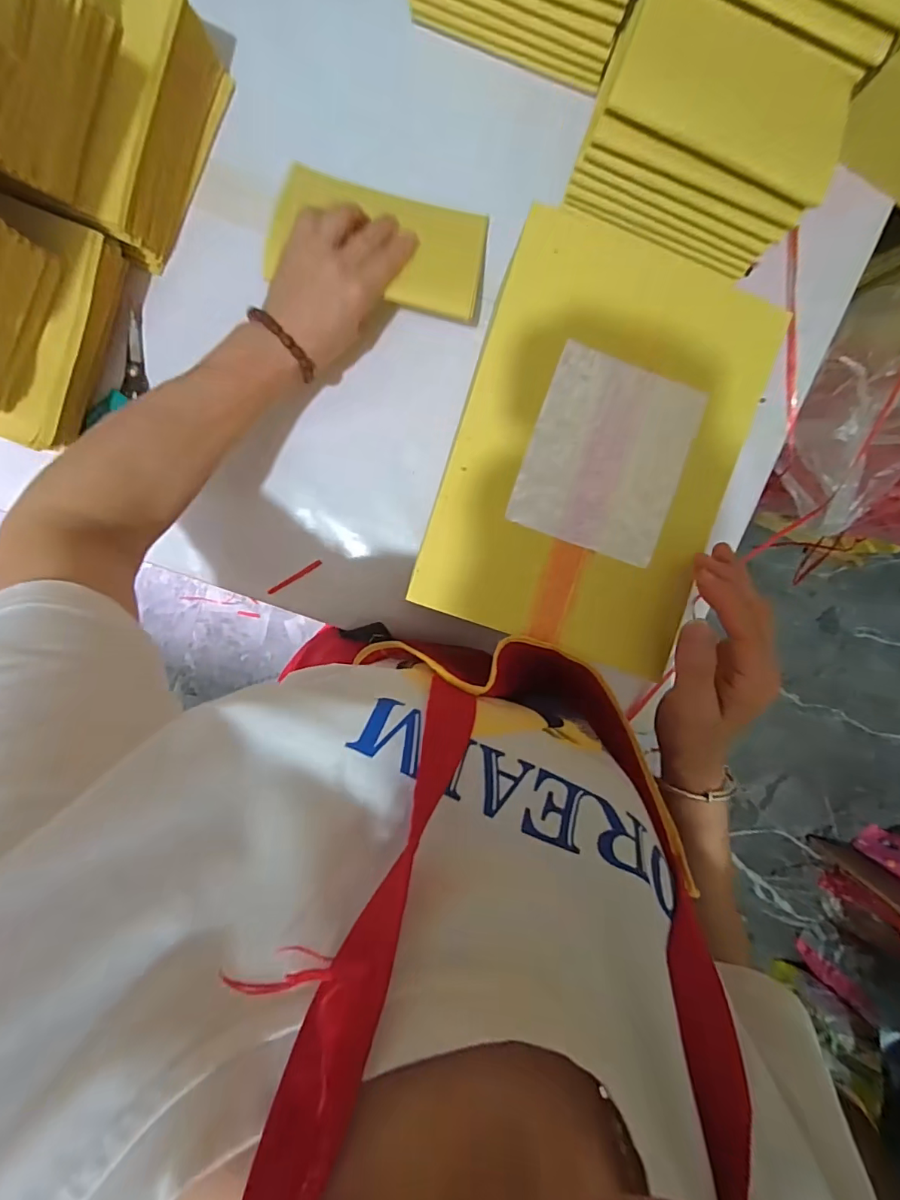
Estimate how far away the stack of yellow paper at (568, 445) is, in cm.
28.0
